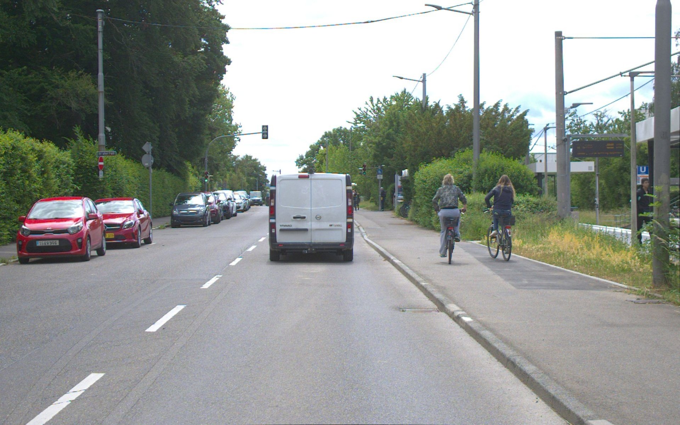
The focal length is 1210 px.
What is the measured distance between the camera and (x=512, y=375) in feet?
34.5

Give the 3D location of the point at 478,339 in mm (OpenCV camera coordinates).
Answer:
(1507, 1394, 12984)

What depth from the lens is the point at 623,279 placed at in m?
20.1

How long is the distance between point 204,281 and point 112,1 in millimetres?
45268

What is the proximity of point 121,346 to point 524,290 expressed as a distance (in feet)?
26.7

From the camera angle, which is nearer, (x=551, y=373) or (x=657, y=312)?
(x=551, y=373)

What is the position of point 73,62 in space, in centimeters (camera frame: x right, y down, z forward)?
(-1553, -851, 7142)

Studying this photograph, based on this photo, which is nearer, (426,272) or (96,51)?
(426,272)

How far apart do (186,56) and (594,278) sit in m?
49.0

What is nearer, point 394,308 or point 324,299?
point 394,308

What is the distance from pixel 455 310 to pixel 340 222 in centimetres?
997

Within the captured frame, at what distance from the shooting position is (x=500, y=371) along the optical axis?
35.4ft

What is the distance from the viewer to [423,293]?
19116 millimetres

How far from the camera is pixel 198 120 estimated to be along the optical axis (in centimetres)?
7951

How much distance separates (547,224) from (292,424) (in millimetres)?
29896

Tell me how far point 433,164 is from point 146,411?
4868 cm

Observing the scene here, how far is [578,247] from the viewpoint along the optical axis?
27393mm

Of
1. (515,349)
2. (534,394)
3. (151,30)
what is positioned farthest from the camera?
(151,30)

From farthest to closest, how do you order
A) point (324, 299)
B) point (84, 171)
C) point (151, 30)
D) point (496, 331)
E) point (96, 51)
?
1. point (151, 30)
2. point (96, 51)
3. point (84, 171)
4. point (324, 299)
5. point (496, 331)

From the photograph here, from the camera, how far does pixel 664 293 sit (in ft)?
56.6

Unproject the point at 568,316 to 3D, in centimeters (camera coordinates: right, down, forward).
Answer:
(282, 131, 1481)

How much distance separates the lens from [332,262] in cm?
2707

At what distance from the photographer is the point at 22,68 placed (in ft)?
209
